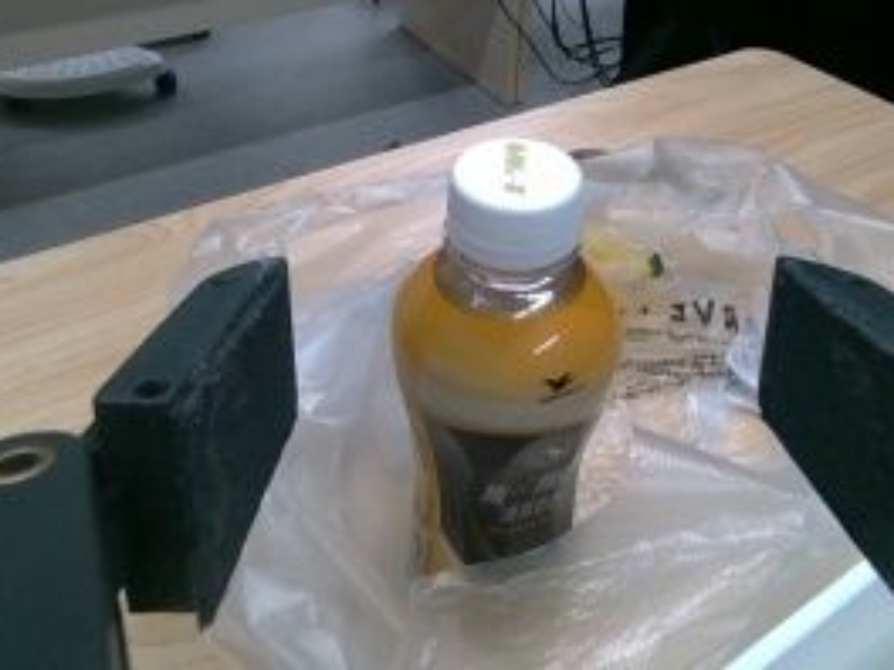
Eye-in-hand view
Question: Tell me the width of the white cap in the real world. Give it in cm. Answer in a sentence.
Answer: A grasp on the white cap requires a jaw opening of about 3 cm.

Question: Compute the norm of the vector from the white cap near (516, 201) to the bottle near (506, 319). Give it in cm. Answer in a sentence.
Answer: As the crow flies, the white cap near (516, 201) to the bottle near (506, 319) is 3 cm.

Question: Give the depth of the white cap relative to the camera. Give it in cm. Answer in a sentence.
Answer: The depth at the white cap is 15 cm.

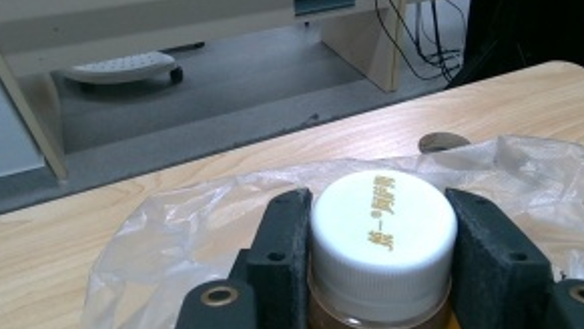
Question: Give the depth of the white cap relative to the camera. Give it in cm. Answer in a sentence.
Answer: The depth at the white cap is 7 cm.

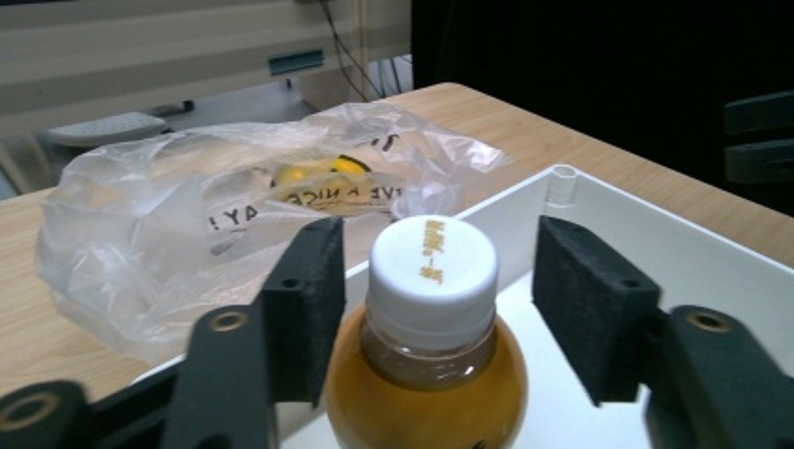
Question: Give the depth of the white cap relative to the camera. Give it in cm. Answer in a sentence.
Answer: The depth at the white cap is 8 cm.

